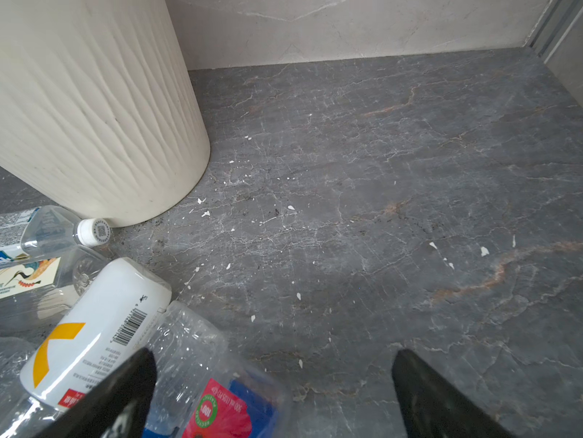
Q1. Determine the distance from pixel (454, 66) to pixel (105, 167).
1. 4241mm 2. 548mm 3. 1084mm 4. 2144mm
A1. 2

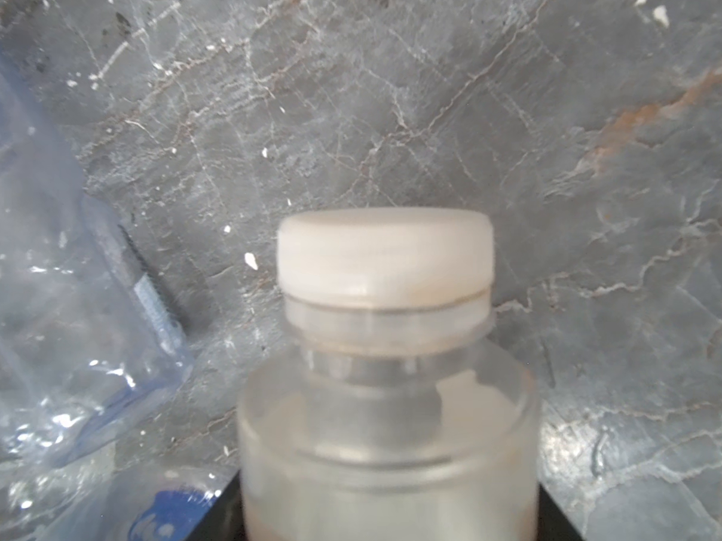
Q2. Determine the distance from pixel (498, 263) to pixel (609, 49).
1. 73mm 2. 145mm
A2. 1

